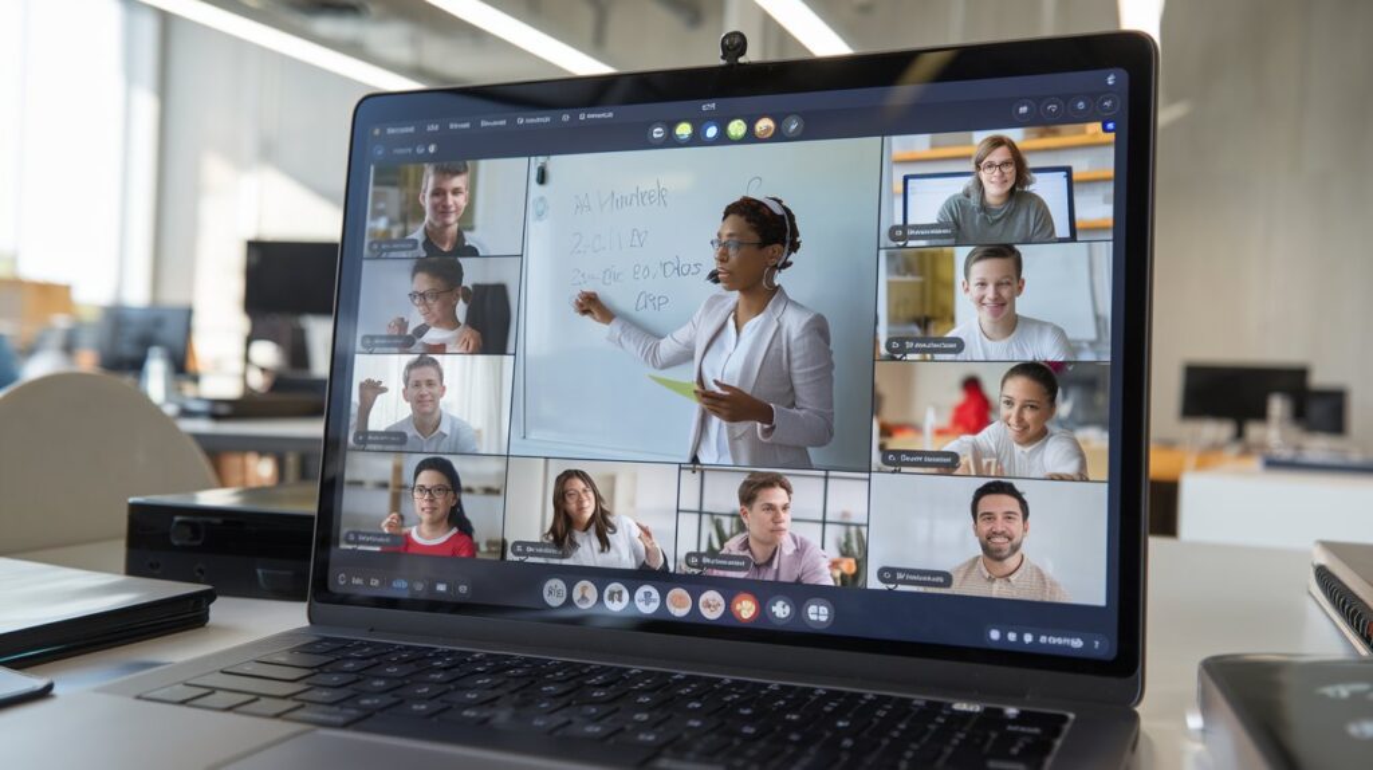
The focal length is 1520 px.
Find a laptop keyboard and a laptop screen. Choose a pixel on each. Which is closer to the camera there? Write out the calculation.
Laptop keyboard: at (613, 708), depth ≈ 52.8 cm
Laptop screen: at (747, 356), depth ≈ 60.9 cm
Compare the depths: 52.8 < 60.9
Closer: laptop keyboard
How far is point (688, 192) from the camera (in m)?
0.63
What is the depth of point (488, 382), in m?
0.64
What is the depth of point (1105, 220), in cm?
56.8
